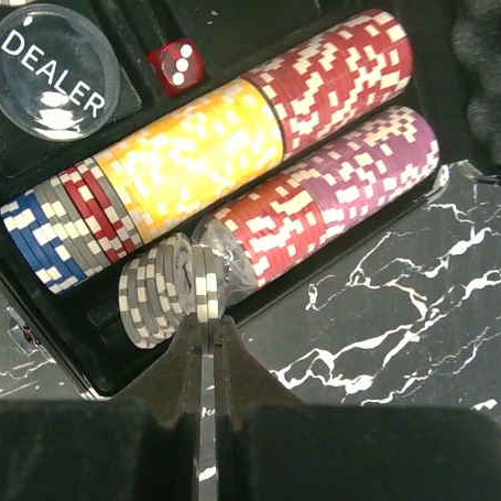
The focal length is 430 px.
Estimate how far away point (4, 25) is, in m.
0.160
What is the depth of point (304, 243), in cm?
18.4
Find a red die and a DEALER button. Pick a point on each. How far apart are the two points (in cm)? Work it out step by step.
Red die: pixel (175, 62), depth: about 16.9 cm
DEALER button: pixel (51, 57), depth: about 16.6 cm
Offset in the image plane: about 4.8 cm
Depth offset = 16.9 - 16.6 = 0.3 cm
Total distance = sqrt(offset in the image plane^2 + depth offset^2) = sqrt(4.8^2 + 0.3^2) = 4.8 cm
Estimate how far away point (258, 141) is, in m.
0.167
